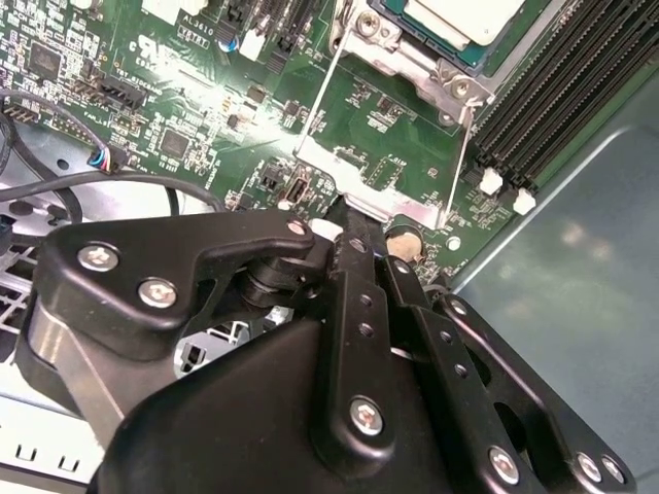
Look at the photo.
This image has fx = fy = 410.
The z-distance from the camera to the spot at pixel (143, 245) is 8 centimeters.
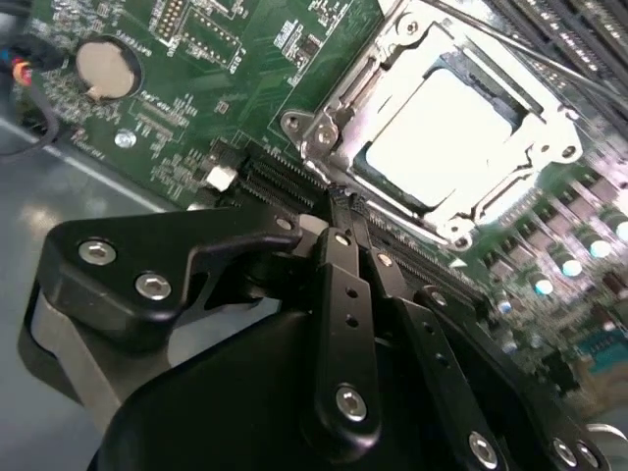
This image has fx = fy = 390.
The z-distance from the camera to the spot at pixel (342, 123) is 15 centimeters.
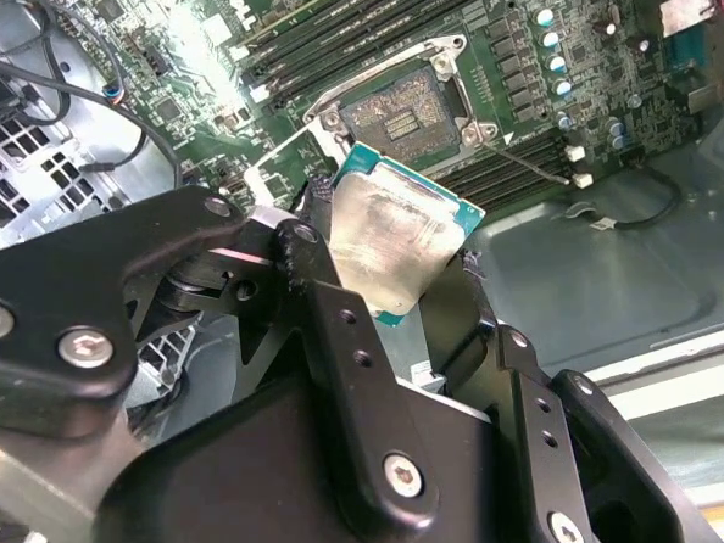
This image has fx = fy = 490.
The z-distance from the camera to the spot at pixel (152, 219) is 9 centimeters.
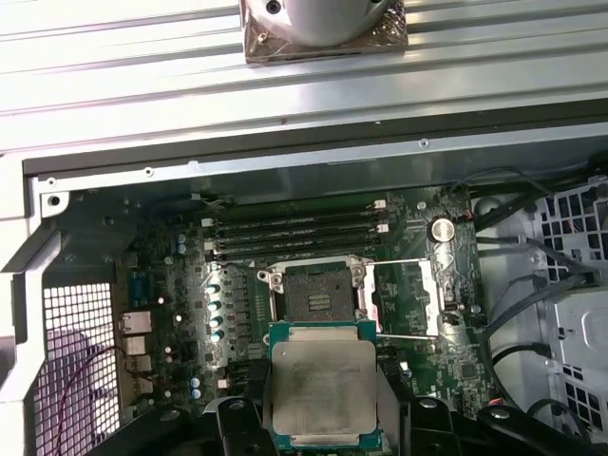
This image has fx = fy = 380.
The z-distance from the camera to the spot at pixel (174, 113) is 37 centimeters.
